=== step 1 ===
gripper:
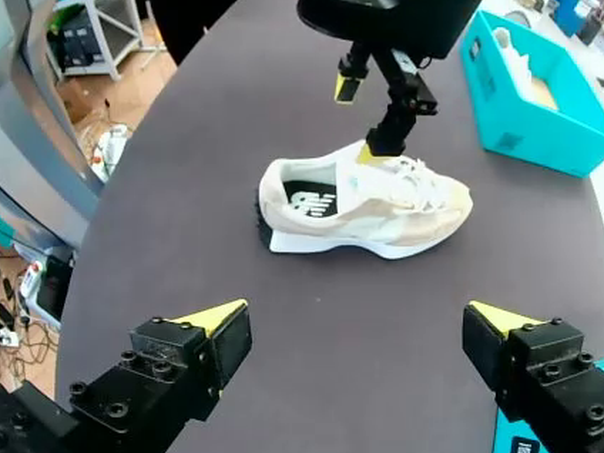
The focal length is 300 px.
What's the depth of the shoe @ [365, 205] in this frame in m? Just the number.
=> 0.310
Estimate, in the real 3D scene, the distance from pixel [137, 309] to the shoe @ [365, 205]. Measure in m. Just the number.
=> 0.330
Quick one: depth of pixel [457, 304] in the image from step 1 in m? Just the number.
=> 0.360
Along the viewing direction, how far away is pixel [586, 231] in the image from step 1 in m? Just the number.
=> 0.396
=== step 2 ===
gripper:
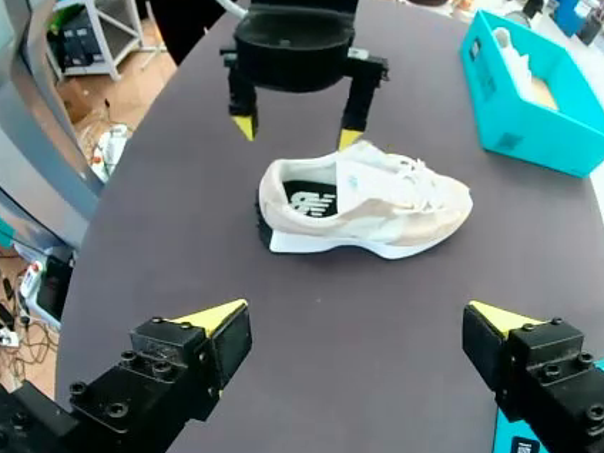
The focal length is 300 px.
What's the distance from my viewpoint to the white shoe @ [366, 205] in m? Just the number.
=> 0.308
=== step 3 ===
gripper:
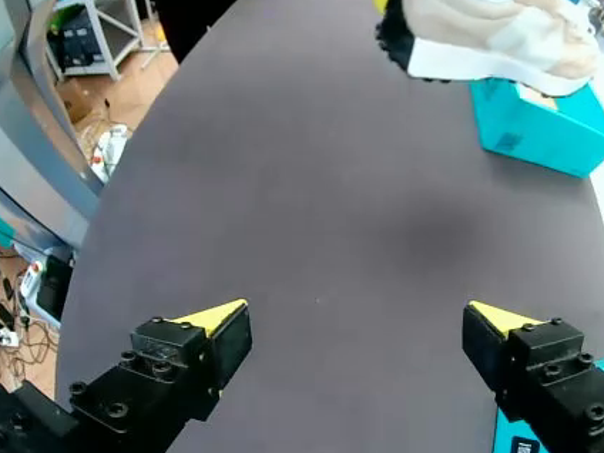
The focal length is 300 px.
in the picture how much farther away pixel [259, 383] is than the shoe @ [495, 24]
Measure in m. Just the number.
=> 0.166
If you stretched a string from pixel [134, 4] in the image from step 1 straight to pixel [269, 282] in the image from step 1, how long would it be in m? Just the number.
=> 2.261
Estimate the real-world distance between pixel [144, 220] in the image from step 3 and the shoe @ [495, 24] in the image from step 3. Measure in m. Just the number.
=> 0.486
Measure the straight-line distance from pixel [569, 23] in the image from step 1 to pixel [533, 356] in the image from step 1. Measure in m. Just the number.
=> 5.378
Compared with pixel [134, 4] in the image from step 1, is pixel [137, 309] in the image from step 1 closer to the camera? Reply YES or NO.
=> YES
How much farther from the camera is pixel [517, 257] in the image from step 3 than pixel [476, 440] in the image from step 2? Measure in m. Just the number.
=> 0.106
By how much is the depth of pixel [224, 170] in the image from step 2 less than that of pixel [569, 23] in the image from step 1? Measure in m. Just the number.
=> 1.868
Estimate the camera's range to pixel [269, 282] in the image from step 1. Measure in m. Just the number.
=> 0.378
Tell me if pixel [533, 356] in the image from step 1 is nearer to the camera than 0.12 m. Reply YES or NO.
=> YES
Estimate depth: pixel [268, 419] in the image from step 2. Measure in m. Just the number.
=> 0.308
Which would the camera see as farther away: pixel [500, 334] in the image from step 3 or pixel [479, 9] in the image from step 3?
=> pixel [479, 9] in the image from step 3
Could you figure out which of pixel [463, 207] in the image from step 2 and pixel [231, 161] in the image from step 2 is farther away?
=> pixel [231, 161] in the image from step 2
